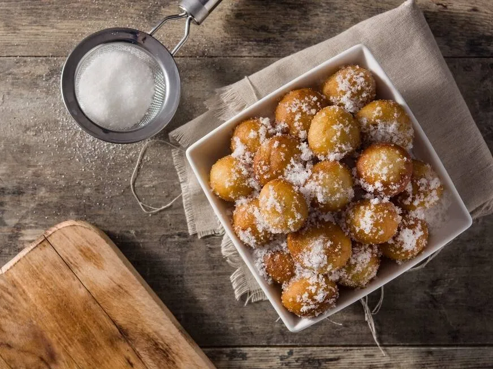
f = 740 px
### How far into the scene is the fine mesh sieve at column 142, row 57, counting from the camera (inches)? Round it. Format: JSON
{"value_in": 23}

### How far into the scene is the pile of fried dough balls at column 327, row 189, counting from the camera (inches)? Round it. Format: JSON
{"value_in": 19}

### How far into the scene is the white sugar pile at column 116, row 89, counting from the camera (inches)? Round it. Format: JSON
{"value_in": 23}

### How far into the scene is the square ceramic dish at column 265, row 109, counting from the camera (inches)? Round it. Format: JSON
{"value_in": 20}

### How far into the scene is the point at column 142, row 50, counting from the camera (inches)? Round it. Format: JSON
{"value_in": 23}

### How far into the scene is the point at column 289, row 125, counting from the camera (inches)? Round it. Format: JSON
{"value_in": 20}

